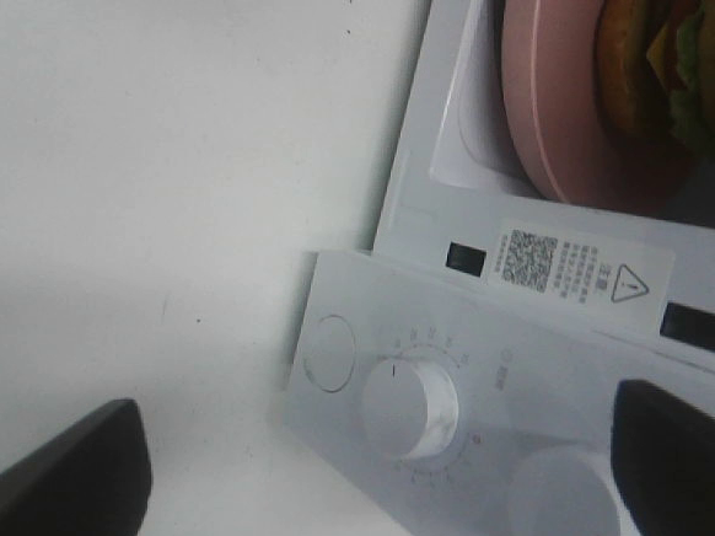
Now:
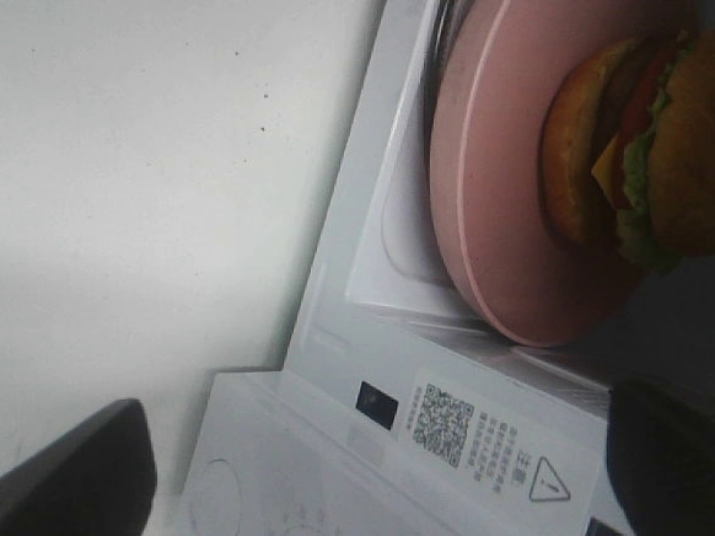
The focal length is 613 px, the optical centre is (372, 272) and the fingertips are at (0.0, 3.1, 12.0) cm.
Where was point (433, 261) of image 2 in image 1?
[501, 154]
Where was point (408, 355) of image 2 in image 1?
[492, 211]
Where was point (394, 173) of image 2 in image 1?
[468, 67]
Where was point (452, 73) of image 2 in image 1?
out of view
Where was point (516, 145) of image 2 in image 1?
[575, 40]
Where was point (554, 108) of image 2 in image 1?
[608, 6]
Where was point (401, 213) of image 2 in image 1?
[474, 102]
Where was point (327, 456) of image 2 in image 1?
[436, 283]
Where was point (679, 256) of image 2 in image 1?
out of view
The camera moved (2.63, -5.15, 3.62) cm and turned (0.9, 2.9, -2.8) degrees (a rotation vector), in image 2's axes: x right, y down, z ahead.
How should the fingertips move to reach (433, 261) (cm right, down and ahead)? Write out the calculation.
Match in image 1: (501, 154)
Lens distortion: small
Without the rotation = (501, 154) rotated by (-0.9, -2.9, 2.8) degrees = (474, 171)
Disparity in y = 171 - 261 = -90 px
Pixels from centre = 171 - 272 = -101 px
Depth = (focal length * move down - pixels from centre * move ahead) / disparity = (613 * (-5.15) - (-101) * 3.62) / (-90) = (-3156.95 - (-365.62)) / (-90) = -2791.33 / (-90) = 31.0 cm
Right of the camera = (x - centre x) * depth / focal length = (433 - 372) * 31.0 / 613 = 3.1 cm
Down from the camera = (y - centre y) * depth / focal length = (261 - 272) * 31.0 / 613 = -0.6 cm
From the fingertips = (right, down, depth) - fingertips = (3.1, -0.6, 31.0) - (0.0, 3.1, 12.0) = (3.1, -3.7, 19.0) cm
Between the fingers? no
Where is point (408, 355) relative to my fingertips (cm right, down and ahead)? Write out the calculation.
Match in image 1: (492, 211)
Lens distortion: small
Without the rotation = (492, 211) rotated by (-0.9, -2.9, 2.8) degrees = (463, 226)
Disparity in y = 226 - 355 = -129 px
Pixels from centre = 226 - 272 = -46 px
Depth = (focal length * move down - pixels from centre * move ahead) / disparity = (613 * (-5.15) - (-46) * 3.62) / (-129) = (-3156.95 - (-166.52)) / (-129) = -2990.43 / (-129) = 23.2 cm
Right of the camera = (x - centre x) * depth / focal length = (408 - 372) * 23.2 / 613 = 1.4 cm
Down from the camera = (y - centre y) * depth / focal length = (355 - 272) * 23.2 / 613 = 3.1 cm
From the fingertips = (right, down, depth) - fingertips = (1.4, 3.1, 23.2) - (0.0, 3.1, 12.0) = (1.4, 0.0, 11.2) cm
Between the fingers? no
